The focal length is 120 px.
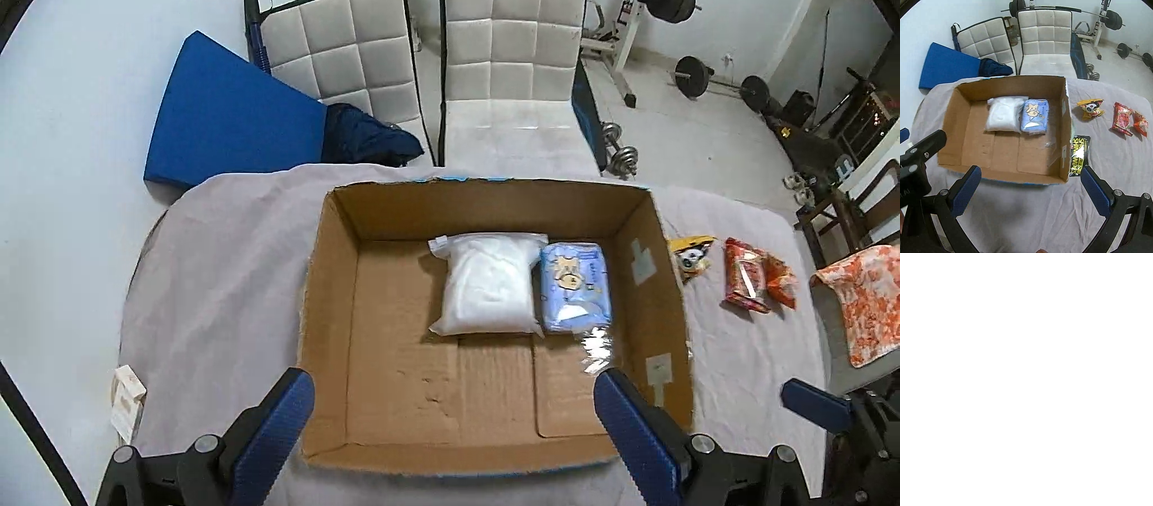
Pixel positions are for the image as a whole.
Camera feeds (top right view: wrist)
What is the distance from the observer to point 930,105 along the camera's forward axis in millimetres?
426

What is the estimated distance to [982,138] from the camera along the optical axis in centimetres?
36.1

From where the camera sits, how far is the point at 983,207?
286 millimetres

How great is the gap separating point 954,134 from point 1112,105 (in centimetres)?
53.7

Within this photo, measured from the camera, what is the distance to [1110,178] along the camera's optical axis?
0.884ft

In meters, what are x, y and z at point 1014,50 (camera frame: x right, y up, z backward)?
(-0.186, 1.124, -1.496)

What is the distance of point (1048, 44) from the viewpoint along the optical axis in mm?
788

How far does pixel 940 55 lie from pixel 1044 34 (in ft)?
2.388

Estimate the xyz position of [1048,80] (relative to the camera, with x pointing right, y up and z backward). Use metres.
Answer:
(0.058, 0.121, -0.292)

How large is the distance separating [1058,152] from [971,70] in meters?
0.769

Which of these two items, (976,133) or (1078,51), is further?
(1078,51)

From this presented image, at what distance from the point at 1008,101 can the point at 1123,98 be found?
0.426 meters

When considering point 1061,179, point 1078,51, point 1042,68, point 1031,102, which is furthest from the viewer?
point 1078,51

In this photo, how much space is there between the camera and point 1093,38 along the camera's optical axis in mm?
1353

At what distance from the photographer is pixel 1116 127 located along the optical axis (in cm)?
30.3

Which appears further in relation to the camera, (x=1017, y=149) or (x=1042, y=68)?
(x=1042, y=68)

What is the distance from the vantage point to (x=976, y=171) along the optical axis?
97mm

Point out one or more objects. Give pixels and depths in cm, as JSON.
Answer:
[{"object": "open cardboard box", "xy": [957, 121], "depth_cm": 34.1}]
